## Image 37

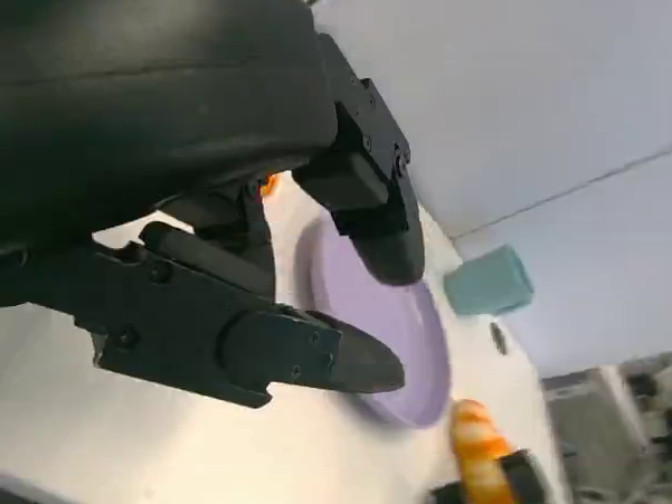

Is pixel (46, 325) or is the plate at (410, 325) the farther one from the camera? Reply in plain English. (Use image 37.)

The plate at (410, 325) is further away.

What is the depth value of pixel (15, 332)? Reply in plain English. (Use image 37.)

That's 17 cm.

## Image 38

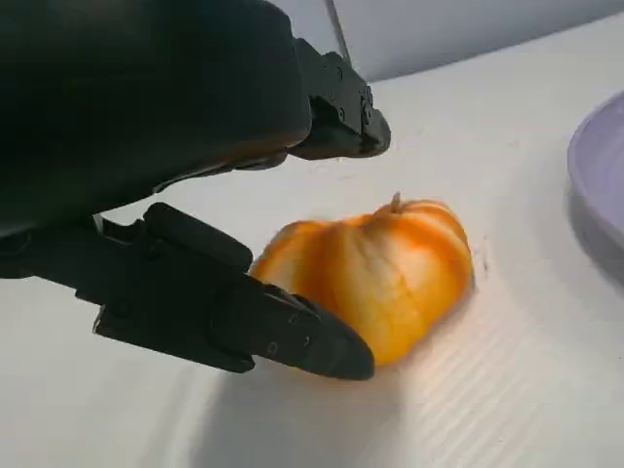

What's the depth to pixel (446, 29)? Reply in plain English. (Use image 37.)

52 cm.

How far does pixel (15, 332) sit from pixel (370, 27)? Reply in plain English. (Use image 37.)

I get 51 cm.

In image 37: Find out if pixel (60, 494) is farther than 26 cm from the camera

no

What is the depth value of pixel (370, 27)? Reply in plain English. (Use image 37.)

It's 54 cm away.

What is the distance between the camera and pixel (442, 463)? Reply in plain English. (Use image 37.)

That's 41 cm.

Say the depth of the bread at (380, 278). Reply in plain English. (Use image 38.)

Roughly 16 cm.

